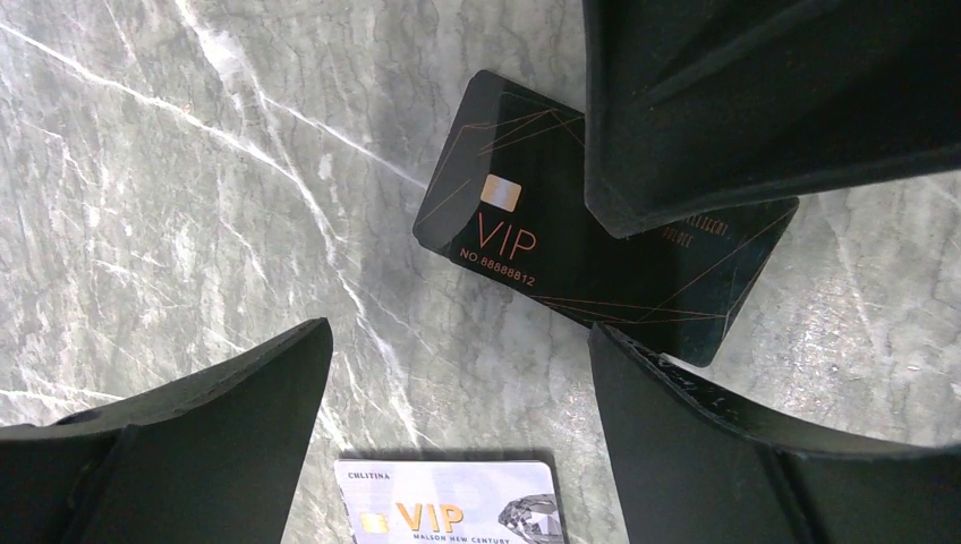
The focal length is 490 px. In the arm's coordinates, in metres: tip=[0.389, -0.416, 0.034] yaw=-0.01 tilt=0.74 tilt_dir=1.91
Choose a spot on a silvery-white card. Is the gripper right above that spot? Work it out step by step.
Silvery-white card: pixel (418, 501)
Spot straight below the gripper: (475, 318)
Error right in the picture ≈ -0.021 m
Error up in the picture ≈ -0.073 m
Picture right, in the arm's axes = (cos(yaw), sin(yaw)) = (cos(-0.01), sin(-0.01)) = (1.000, -0.010)
Picture up, in the arm's axes = (-sin(yaw), cos(yaw)) = (0.010, 1.000)
Move = error right × picture right + error up × picture up = -0.021 × (1.000, -0.010) + (-0.073) × (0.010, 1.000) = (-0.022, -0.073) m
Goal = tip + move = (0.389, -0.416) + (-0.022, -0.073) = (0.367, -0.489) m
Distance to move = √((-0.022)² + (-0.073)²) = 0.076 m
Lined up (within 0.02 m)? 0.076 ≥ 0.02, so no
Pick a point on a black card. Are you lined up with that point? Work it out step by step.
Black card: pixel (662, 282)
Spot straight below the gripper: (475, 318)
Error right in the picture ≈ 0.058 m
Error up in the picture ≈ 0.017 m
Picture right, in the arm's axes = (cos(yaw), sin(yaw)) = (cos(-0.01), sin(-0.01)) = (1.000, -0.010)
Picture up, in the arm's axes = (-sin(yaw), cos(yaw)) = (0.010, 1.000)
Move = error right × picture right + error up × picture up = 0.058 × (1.000, -0.010) + 0.017 × (0.010, 1.000) = (0.058, 0.016) m
Goal = tip + move = (0.389, -0.416) + (0.058, 0.016) = (0.447, -0.400) m
Distance to move = √(0.058² + 0.016²) = 0.060 m
Lined up (within 0.02 m)? 0.060 ≥ 0.02, so no
